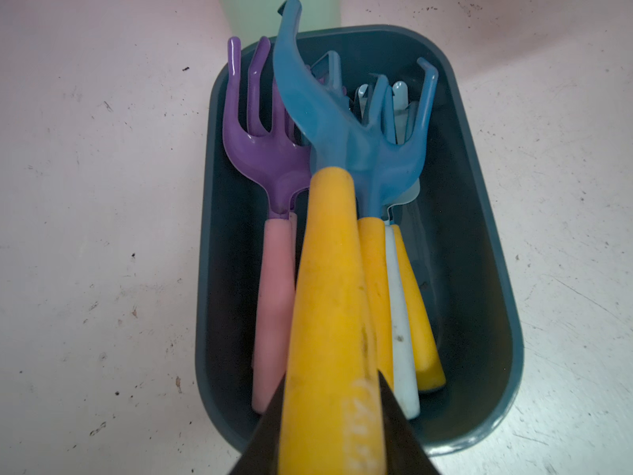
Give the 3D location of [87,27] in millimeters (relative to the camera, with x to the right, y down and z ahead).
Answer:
(-255, -220, 307)

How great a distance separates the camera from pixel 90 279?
0.225 metres

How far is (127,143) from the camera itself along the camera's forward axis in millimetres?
258

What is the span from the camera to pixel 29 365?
0.212 meters

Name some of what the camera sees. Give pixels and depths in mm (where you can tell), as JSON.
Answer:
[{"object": "yellow-handled blue plastic rake", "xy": [331, 266]}, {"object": "dark teal plastic storage box", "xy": [484, 308], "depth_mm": 146}]

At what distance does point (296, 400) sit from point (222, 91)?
184 millimetres

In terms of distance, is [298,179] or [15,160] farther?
[15,160]

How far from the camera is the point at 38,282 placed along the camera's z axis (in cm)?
23.0

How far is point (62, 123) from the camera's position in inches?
10.74

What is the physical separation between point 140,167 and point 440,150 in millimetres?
257

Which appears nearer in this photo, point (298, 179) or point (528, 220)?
point (298, 179)

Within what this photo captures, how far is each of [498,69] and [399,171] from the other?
0.182 m

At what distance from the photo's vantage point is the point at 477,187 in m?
0.147

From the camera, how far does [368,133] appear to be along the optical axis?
0.158 m

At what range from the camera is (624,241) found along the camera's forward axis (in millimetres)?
191

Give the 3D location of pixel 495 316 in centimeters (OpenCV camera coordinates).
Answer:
(9.5, 3.9, 13.7)

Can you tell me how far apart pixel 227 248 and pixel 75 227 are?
169mm
